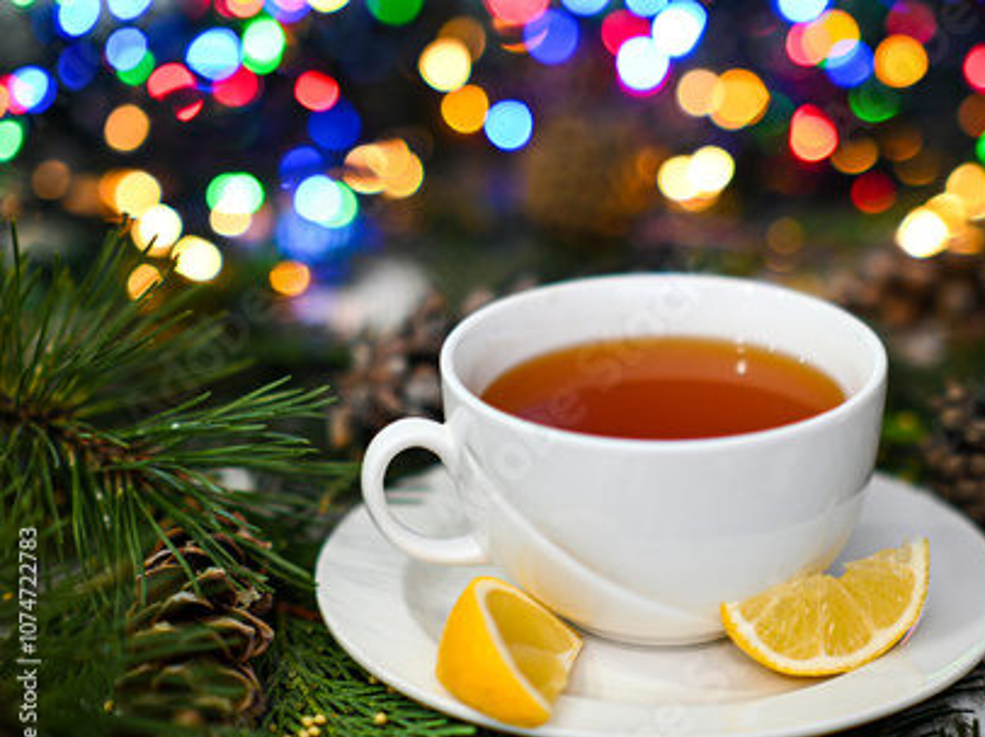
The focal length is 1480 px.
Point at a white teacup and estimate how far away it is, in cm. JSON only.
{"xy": [644, 493], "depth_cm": 30.1}
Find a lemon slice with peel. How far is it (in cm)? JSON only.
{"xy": [833, 614], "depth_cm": 31.9}
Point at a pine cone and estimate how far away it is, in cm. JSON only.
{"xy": [192, 655], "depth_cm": 30.6}
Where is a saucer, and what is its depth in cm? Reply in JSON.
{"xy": [670, 677], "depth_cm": 32.2}
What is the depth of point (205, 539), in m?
0.32
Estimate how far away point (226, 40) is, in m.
0.52
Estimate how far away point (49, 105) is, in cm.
51.0
